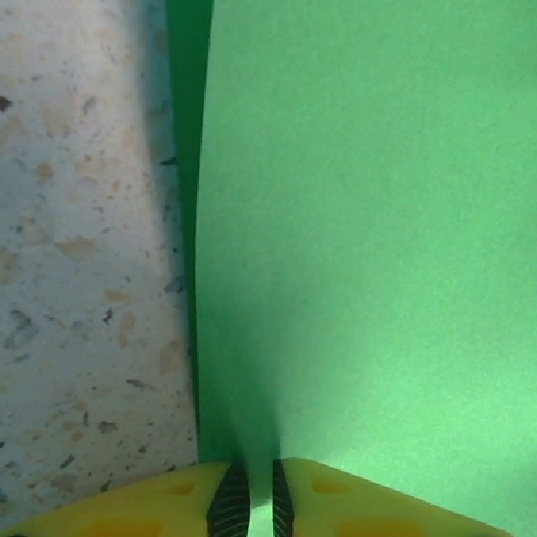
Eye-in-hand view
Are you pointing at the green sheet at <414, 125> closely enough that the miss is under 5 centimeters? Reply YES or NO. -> NO
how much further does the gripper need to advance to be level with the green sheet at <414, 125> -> 2 centimeters
